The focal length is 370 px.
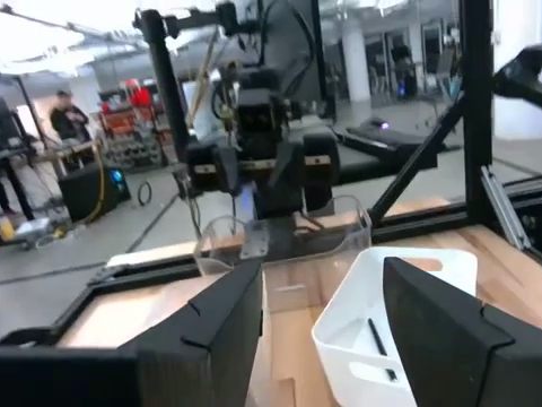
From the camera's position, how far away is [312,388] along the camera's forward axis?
1.271 feet

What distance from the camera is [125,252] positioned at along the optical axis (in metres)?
3.563

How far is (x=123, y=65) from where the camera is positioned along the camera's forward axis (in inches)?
195.10

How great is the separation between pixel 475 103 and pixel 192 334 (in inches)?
25.76

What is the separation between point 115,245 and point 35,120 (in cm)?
227.0

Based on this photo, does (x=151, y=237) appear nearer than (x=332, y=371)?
No

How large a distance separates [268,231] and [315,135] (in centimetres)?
26.7

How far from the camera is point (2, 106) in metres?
4.320

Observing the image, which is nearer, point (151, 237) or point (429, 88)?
point (151, 237)

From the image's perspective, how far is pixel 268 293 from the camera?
0.574 m

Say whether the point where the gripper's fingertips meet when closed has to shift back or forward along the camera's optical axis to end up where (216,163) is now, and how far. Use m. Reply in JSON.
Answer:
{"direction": "forward", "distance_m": 0.347}

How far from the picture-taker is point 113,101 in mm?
5060

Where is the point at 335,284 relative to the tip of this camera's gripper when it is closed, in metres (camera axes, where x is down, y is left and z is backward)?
(0.105, -0.085, -0.455)

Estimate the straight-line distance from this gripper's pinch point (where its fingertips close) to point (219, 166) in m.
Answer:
0.355

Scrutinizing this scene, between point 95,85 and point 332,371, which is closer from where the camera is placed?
point 332,371

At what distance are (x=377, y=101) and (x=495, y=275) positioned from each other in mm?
4629

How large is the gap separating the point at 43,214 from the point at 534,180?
546.0cm

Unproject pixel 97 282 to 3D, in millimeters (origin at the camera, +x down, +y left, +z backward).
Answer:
(153, 336, -725)

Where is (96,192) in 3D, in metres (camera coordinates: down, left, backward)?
(-0.141, 2.301, -4.955)

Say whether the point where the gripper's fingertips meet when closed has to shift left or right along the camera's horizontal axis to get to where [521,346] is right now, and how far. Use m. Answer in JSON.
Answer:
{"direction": "right", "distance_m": 0.024}

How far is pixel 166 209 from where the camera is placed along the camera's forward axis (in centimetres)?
474.4

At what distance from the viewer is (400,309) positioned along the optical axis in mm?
90

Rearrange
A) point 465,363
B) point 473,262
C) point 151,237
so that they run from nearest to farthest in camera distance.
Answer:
point 465,363
point 473,262
point 151,237

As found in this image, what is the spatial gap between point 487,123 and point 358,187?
43.1 centimetres

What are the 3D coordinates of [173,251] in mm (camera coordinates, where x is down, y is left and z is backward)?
(106, 215, -822)

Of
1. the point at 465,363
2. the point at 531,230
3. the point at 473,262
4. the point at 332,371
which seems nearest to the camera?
the point at 465,363

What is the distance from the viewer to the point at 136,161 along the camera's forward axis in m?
5.420
